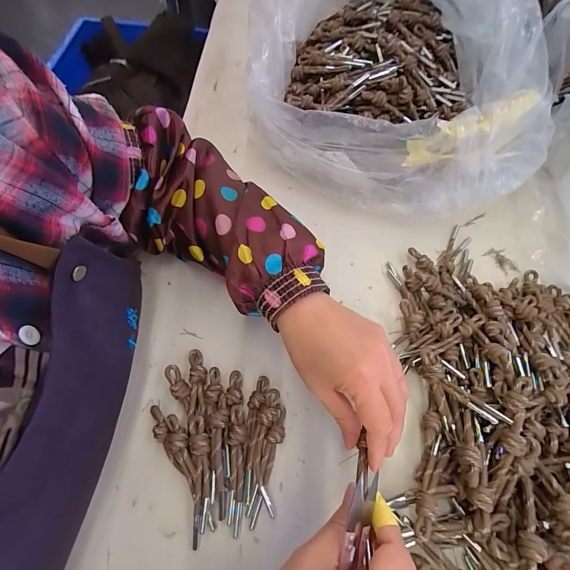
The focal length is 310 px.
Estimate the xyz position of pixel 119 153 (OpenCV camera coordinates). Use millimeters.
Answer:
(-134, -107, 250)

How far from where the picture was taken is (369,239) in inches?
15.19

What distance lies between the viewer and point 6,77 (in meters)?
0.188

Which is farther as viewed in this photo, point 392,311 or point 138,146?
point 392,311

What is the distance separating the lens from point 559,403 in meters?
0.254

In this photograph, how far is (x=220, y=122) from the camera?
1.478ft

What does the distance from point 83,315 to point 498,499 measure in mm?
346

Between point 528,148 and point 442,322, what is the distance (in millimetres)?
206

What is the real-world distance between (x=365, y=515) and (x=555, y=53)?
22.27 inches

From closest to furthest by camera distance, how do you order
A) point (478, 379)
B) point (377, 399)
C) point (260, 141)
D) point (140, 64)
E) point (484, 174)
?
point (377, 399) → point (478, 379) → point (484, 174) → point (260, 141) → point (140, 64)

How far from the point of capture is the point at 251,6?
38.2cm

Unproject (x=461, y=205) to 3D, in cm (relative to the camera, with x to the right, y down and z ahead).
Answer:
(20.2, -9.1, 35.1)

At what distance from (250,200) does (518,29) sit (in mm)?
323

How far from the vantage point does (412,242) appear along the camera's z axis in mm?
376

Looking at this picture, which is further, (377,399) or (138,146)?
(138,146)

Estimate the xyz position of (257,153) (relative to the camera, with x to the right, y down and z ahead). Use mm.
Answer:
(-36, -177, 414)

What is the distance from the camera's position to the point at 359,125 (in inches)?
12.23

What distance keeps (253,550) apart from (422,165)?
38.6 cm

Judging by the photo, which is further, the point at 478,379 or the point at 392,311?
the point at 392,311

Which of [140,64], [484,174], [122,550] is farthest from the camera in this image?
[140,64]

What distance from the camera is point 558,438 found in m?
0.252

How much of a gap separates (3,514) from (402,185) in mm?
414

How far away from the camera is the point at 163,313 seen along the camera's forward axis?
0.318 m
